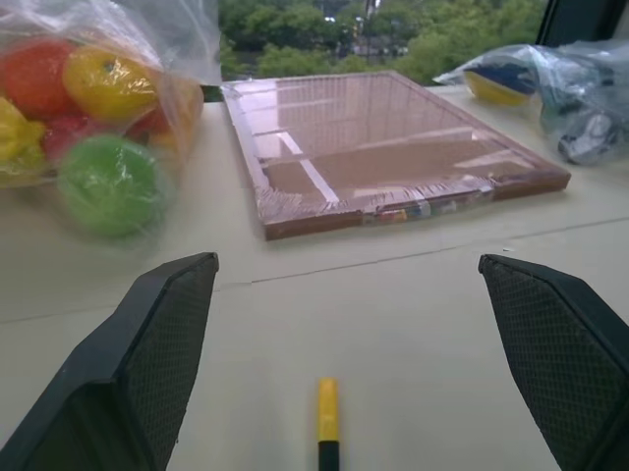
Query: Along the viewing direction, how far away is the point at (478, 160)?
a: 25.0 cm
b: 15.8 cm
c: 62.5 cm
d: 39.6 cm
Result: d
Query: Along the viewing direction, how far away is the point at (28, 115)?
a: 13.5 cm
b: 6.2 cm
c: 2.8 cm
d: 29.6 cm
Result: d
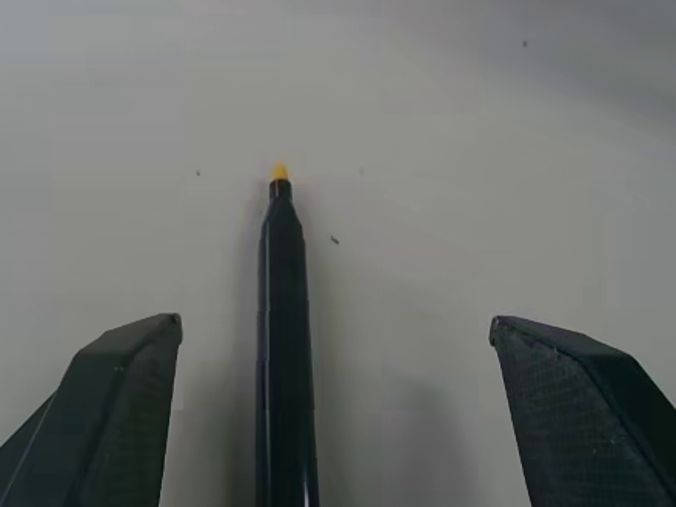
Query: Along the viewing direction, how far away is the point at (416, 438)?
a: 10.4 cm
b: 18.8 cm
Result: a
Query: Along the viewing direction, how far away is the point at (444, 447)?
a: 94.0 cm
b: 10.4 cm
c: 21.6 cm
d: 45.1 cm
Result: b
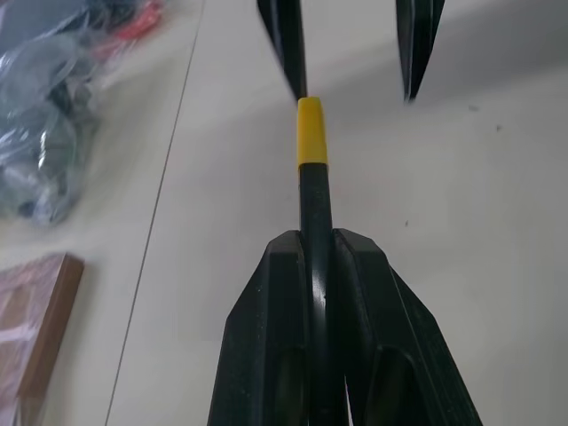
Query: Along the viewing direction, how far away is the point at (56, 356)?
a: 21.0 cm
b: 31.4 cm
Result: a
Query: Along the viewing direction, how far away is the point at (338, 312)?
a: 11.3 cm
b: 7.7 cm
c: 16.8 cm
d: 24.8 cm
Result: b
